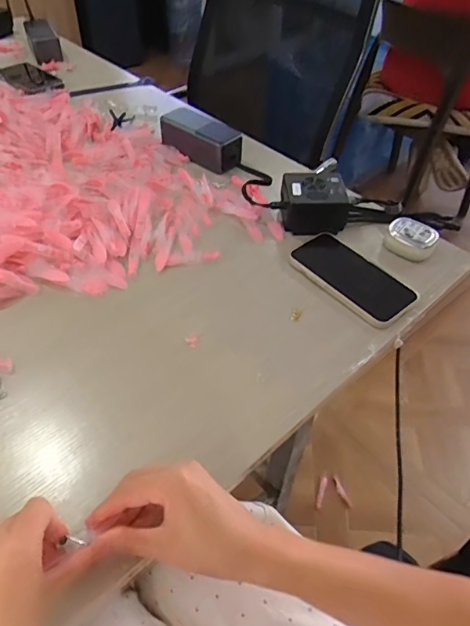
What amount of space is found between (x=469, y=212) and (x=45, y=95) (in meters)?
1.900

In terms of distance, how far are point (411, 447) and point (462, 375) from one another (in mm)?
311

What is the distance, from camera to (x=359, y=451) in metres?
1.169

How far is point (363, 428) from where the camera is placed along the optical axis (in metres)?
1.209

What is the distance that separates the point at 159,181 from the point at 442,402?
107.8 cm

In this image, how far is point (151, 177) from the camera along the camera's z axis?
0.676 m

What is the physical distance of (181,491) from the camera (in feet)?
1.049

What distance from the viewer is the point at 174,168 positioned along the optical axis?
2.237ft

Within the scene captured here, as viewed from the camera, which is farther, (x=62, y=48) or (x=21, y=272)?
(x=62, y=48)

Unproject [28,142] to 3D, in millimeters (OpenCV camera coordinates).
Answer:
(-306, -253, 706)

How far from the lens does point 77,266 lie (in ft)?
1.798

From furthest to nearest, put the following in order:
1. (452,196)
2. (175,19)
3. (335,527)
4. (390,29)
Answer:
(175,19)
(452,196)
(390,29)
(335,527)

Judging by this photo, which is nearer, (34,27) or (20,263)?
(20,263)

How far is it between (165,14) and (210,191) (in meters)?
2.375

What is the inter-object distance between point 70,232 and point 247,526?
395 millimetres

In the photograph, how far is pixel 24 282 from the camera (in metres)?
0.522

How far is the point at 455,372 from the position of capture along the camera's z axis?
4.717ft

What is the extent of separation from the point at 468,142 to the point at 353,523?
4.229 ft

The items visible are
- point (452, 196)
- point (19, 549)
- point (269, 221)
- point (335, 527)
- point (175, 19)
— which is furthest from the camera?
point (175, 19)

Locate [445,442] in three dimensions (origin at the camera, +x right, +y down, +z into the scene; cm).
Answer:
(55.8, 34.4, 126.1)

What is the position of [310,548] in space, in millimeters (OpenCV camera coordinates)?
(54, 169, 340)

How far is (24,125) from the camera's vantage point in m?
0.732

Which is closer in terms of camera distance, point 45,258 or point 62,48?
point 45,258
